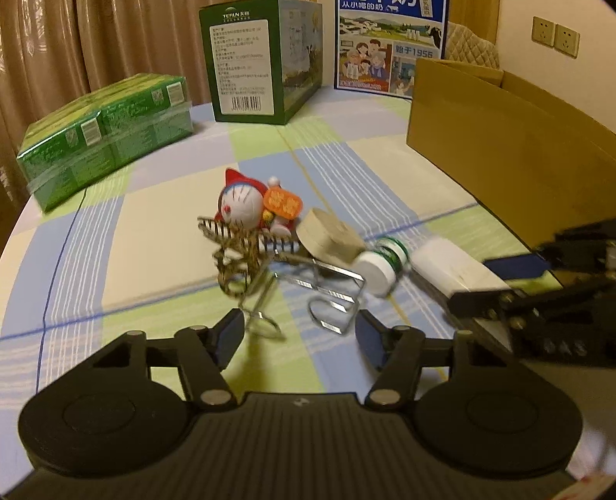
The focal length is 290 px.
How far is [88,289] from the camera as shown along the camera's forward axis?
0.652ft

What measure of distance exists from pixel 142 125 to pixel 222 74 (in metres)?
0.142

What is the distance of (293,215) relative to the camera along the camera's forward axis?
8.69 inches

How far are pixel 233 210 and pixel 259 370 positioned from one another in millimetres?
122

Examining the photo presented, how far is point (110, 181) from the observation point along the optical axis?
12.39 inches

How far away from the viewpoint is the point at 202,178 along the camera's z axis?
31.0 centimetres

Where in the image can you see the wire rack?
(328, 300)

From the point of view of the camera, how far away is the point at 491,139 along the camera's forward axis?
0.234 metres

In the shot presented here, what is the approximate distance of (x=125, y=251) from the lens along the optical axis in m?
0.231

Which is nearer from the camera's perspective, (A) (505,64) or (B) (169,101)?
(B) (169,101)

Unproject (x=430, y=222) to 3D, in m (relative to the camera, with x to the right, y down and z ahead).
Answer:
(0.116, -0.026, 0.258)

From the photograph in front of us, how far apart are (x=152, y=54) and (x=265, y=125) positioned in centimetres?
106.5

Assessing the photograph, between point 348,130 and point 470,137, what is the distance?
190 mm

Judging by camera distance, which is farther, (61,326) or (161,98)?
(161,98)

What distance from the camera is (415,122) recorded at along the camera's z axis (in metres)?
0.335

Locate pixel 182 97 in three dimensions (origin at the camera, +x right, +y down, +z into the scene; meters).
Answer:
(-0.179, -0.219, 0.345)

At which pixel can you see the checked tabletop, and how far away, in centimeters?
[153, 238], 24.3 centimeters

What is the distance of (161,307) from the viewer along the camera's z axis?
19.3 centimetres

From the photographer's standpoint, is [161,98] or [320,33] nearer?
[161,98]
